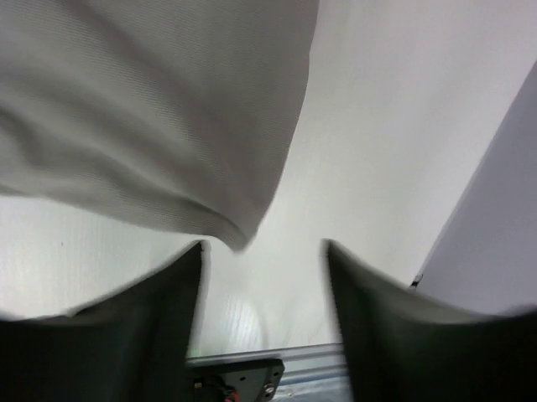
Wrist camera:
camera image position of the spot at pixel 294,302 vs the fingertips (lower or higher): lower
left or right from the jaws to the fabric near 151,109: left
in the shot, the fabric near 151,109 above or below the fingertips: above
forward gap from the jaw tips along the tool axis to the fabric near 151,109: 9.4 centimetres
